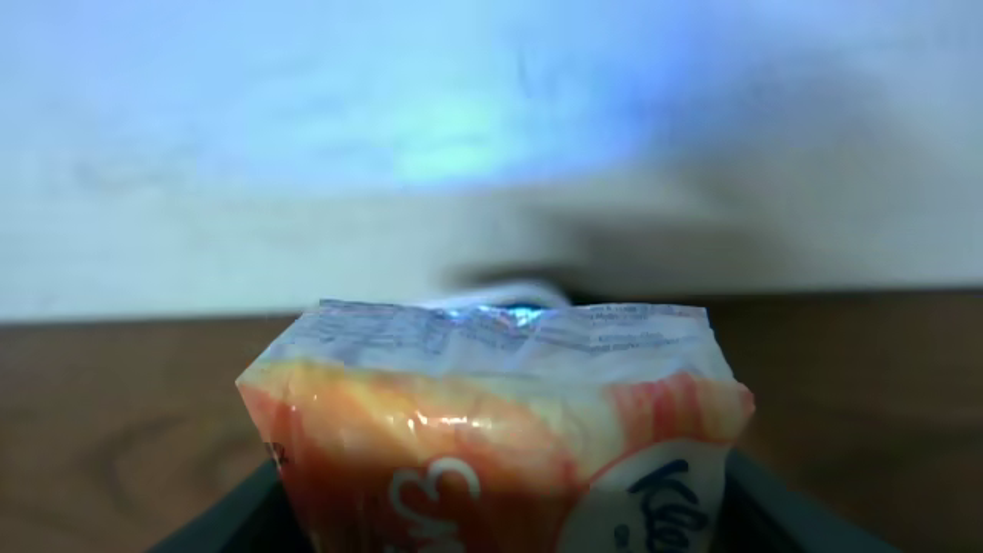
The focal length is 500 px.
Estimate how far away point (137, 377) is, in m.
0.334
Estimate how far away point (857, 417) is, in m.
0.226
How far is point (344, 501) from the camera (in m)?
0.065
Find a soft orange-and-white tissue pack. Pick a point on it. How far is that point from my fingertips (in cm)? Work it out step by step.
Where the fingertips would meet: pixel (486, 457), depth ≈ 9.5 cm
Soft orange-and-white tissue pack: pixel (492, 430), depth ≈ 5.9 cm
Ahead = object depth - fingertip depth = 5.9 - 9.5 = -3.6 cm
Right of the fingertips ≈ 0.1 cm
Down from the fingertips ≈ -1.6 cm
Straight-line distance = sqrt(ahead^2 + right^2 + down^2) = sqrt((-3.6)^2 + 0.1^2 + (-1.6)^2) = 3.9 cm
